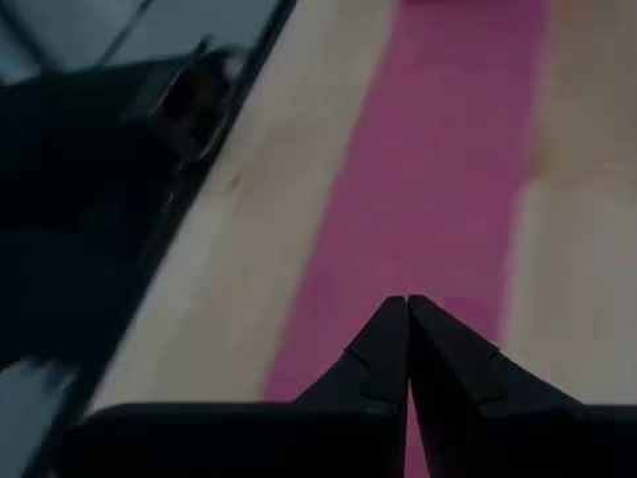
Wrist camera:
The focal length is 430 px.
Camera distance of the point at column 268, row 393?
Looks like 193 millimetres.
Could you estimate how far the point at column 522, row 170 is from the camera?
I'd estimate 196 millimetres.
How do the point at column 244, row 144 and the point at column 494, row 71 compare, which is closer to the camera?
It looks like the point at column 494, row 71 is nearer.
Would the point at column 19, row 365 be more than 130 millimetres from the camera in this shot? (Y/N)
Y
What distance is the point at column 435, row 171 from the camera at?
That's 215 millimetres.
